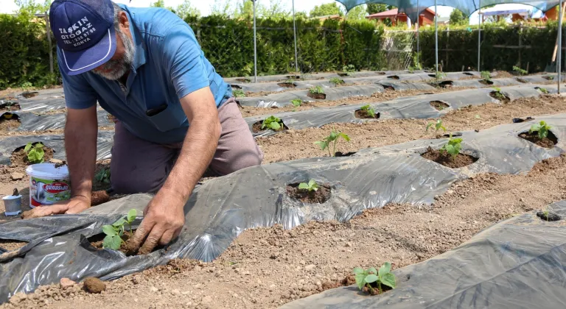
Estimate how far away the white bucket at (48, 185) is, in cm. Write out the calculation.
Endpoints: (48, 162), (48, 204)
Real size ≈ 25.0 cm
Size in pixels = 204 − 162 = 42 px
Focal length ≈ 500 px
Distance = focal length × real size ÷ size in pixels = 500 × 25.0 ÷ 42 = 297.6 cm
